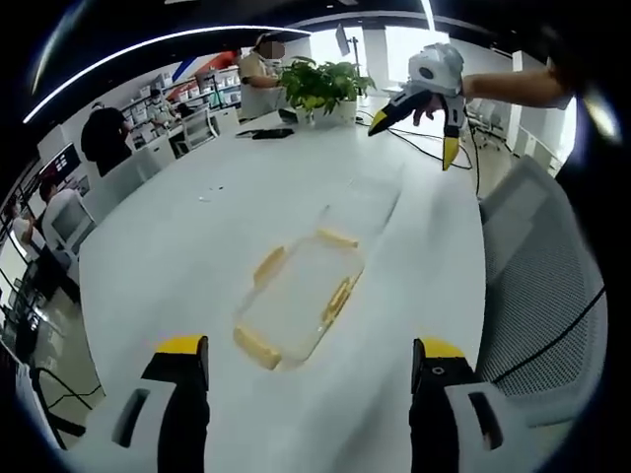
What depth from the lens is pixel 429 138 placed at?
0.63m

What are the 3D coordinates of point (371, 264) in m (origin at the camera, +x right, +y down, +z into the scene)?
(0.080, 0.028, 0.277)

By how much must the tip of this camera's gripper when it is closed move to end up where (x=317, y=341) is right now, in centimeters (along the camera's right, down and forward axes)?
(0.8, 5.6, 8.7)

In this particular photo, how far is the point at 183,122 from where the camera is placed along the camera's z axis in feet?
7.57

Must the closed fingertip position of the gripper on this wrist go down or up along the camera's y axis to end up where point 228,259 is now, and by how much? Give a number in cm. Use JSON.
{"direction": "up", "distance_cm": 2.6}

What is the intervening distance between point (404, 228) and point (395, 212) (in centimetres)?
4.1

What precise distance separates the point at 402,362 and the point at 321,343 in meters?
0.09

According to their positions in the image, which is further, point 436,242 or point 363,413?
point 436,242

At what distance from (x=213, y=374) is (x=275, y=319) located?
10.5 cm

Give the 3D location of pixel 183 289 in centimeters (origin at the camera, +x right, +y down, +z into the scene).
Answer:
(-20.2, 7.1, 27.8)

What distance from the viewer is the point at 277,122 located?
953mm

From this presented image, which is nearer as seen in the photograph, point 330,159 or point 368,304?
point 368,304

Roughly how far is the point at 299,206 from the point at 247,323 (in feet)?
0.76

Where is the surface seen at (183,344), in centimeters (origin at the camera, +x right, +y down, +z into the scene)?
(-6.5, 5.1, 8.3)

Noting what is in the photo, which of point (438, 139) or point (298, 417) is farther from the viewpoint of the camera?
point (438, 139)

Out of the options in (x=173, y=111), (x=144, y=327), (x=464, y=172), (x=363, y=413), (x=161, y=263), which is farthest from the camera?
(x=173, y=111)

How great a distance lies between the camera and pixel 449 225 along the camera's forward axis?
312 mm

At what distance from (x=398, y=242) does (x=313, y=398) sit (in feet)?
0.79

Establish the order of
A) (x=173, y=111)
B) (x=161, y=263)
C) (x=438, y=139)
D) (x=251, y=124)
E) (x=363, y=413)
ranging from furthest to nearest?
(x=173, y=111) → (x=251, y=124) → (x=438, y=139) → (x=161, y=263) → (x=363, y=413)

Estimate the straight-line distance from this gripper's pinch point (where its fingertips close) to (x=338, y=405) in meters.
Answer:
0.12

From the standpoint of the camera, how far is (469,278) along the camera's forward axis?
23.5 centimetres

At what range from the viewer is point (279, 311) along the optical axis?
24.2cm

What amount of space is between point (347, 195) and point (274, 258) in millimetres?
204

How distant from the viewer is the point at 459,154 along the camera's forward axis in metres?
0.53

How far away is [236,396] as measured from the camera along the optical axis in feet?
0.56

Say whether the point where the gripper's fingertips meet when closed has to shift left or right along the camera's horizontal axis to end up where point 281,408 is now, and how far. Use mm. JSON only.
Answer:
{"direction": "left", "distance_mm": 29}

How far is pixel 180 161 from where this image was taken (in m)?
0.78
